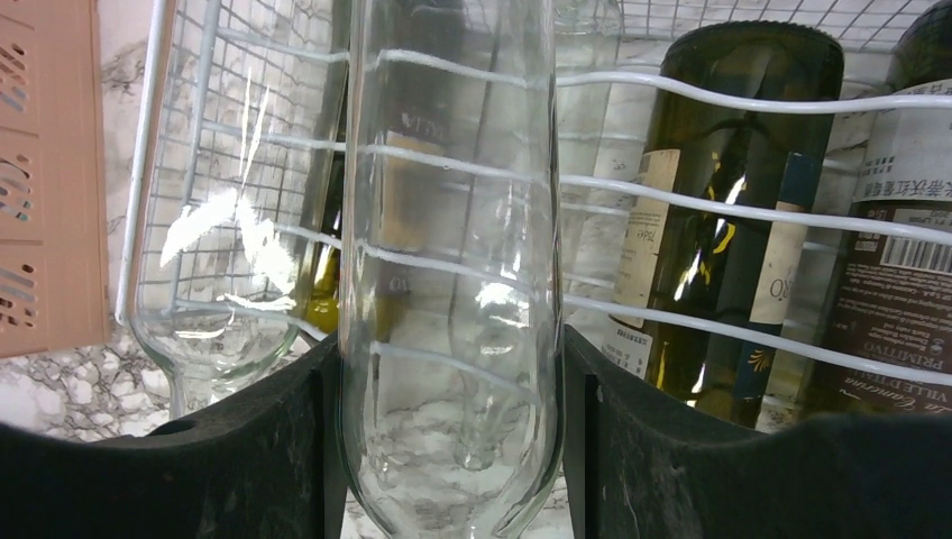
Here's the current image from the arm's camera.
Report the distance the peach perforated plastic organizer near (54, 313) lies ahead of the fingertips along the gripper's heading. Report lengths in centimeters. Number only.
13.2
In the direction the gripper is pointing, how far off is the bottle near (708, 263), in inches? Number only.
1.8
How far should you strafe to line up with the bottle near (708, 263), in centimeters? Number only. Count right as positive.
+9.8
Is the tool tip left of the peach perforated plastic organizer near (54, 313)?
nope
